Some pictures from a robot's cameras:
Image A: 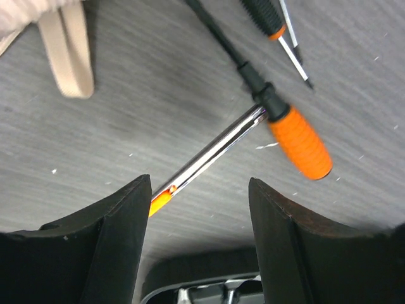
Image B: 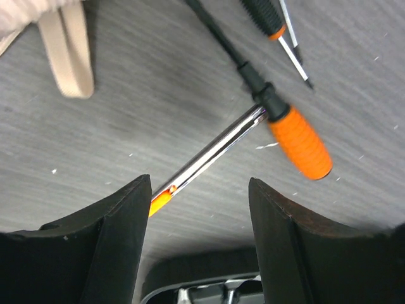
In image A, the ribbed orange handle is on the right.
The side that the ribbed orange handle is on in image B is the right.
